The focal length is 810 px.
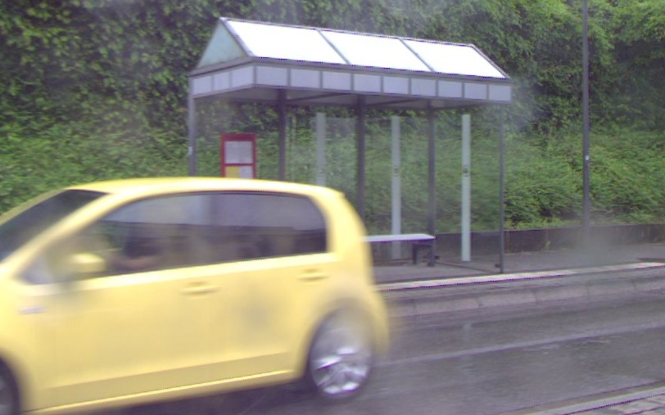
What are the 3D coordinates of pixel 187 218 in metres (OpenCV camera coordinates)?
(-0.89, 0.07, 4.87)

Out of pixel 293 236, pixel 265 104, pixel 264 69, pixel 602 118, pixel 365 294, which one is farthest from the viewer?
pixel 602 118

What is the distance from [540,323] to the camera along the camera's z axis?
15.3 meters

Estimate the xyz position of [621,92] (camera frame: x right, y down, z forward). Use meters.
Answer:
(6.49, -2.54, 19.12)

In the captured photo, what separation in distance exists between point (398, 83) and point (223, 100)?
3869 mm

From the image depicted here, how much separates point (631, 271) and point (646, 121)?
8.96 m

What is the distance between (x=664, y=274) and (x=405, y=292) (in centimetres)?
774

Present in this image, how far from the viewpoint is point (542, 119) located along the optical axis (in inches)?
702

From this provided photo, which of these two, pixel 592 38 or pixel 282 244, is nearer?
pixel 282 244

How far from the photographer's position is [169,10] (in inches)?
481

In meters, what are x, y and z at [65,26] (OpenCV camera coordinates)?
(-3.88, -2.52, 11.26)

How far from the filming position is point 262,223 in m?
5.42

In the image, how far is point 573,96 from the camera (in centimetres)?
1882

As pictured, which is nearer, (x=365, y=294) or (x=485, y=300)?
(x=365, y=294)

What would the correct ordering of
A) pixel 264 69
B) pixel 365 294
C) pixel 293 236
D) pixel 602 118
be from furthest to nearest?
pixel 602 118, pixel 264 69, pixel 365 294, pixel 293 236

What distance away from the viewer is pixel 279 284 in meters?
5.07

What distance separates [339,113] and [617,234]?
19.6ft

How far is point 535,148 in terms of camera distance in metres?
17.0

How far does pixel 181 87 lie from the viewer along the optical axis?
40.6ft

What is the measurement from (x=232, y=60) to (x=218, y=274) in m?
4.85

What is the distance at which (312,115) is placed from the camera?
1400 centimetres

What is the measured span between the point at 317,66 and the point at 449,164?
5.36 m

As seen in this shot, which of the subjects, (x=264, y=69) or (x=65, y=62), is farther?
(x=65, y=62)
